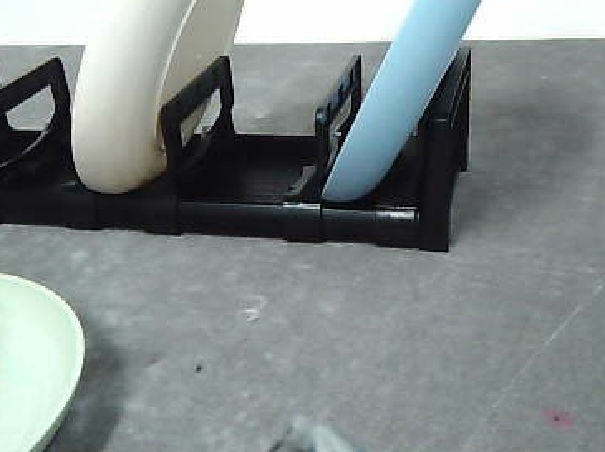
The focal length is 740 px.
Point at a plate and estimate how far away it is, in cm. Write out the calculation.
Pixel: (423, 48)
Endpoints: (397, 38), (449, 65)
Size in the image = √((449 - 397)² + (65 - 38)²) = 59 px
True size ≈ 2.8 cm
Distance = focal length × true size / size in the image = 740 × 2.8 / 59 = 35.1 cm
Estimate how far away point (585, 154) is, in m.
0.498
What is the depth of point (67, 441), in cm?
31.4
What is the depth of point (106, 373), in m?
0.350
